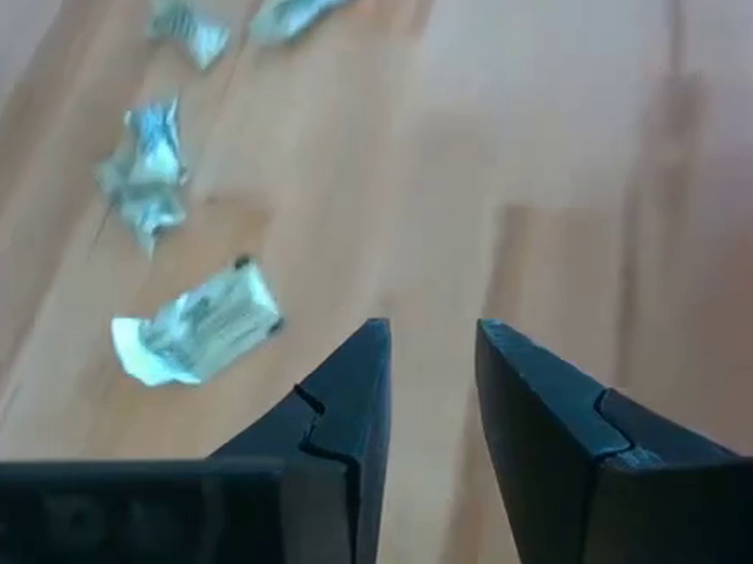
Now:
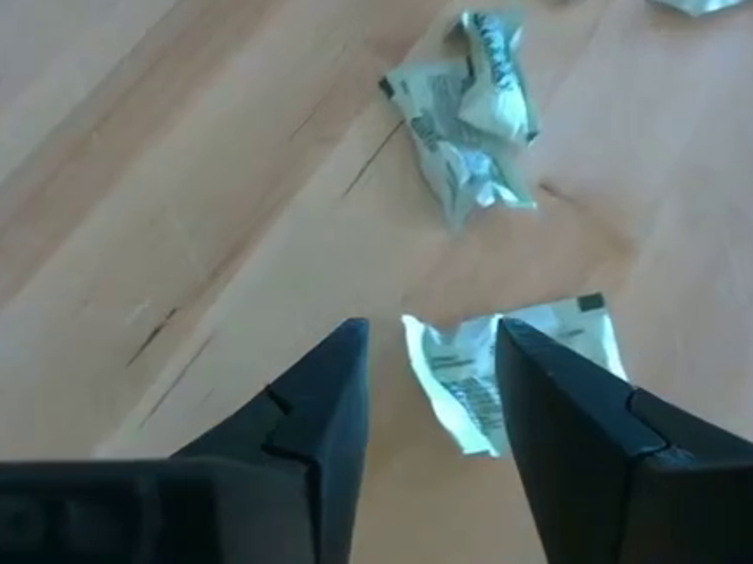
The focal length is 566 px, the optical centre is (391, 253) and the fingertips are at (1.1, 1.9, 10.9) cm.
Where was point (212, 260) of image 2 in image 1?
[17, 329]
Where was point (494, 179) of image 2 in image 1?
[160, 211]
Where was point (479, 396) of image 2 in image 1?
[178, 350]
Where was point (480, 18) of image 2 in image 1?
[136, 115]
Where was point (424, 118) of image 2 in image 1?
[113, 192]
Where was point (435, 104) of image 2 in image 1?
[122, 180]
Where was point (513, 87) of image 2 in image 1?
[159, 149]
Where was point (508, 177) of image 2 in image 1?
[171, 206]
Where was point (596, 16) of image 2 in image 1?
[231, 69]
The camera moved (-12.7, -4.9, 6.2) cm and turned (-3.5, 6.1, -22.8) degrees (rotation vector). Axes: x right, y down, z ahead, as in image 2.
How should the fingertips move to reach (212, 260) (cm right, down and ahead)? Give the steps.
In image 1: (17, 329)
Lens distortion: small
Corrected for the turn = (17, 329) rotated by (3.5, -6.1, 22.8) degrees = (-69, 124)
Shift in x = -69 - 212 = -281 px
Pixels from centre = -69 - 391 = -460 px
Depth = (focal length * move right - pixels from centre * move ahead) / shift = (566 * (-12.7) - (-460) * 6.2) / (-281) = (-7188.2 - (-2852)) / (-281) = -4336.2 / (-281) = 15.4 cm
Right of the camera = (x - centre x) * depth / focal length = (212 - 391) * 15.4 / 566 = -4.9 cm
Down from the camera = (y - centre y) * depth / focal length = (260 - 253) * 15.4 / 566 = 0.2 cm
Offset = (right, down, depth) - fingertips = (-4.9, 0.2, 15.4) - (1.1, 1.9, 10.9) = (-6.0, -1.7, 4.5) cm
Is that point where the fingertips would close? no
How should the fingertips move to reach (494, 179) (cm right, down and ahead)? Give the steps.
In image 1: (160, 211)
Lens distortion: small
Corrected for the turn = (160, 211) rotated by (3.5, -6.1, 22.8) degrees = (129, 70)
Shift in x = 129 - 494 = -365 px
Pixels from centre = 129 - 391 = -262 px
Depth = (focal length * move right - pixels from centre * move ahead) / shift = (566 * (-12.7) - (-262) * 6.2) / (-365) = (-7188.2 - (-1624.4)) / (-365) = -5563.8 / (-365) = 15.2 cm
Right of the camera = (x - centre x) * depth / focal length = (494 - 391) * 15.2 / 566 = 2.8 cm
Down from the camera = (y - centre y) * depth / focal length = (179 - 253) * 15.2 / 566 = -2.0 cm
Offset = (right, down, depth) - fingertips = (2.8, -2.0, 15.2) - (1.1, 1.9, 10.9) = (1.7, -3.9, 4.3) cm
Is that point where the fingertips would close? no
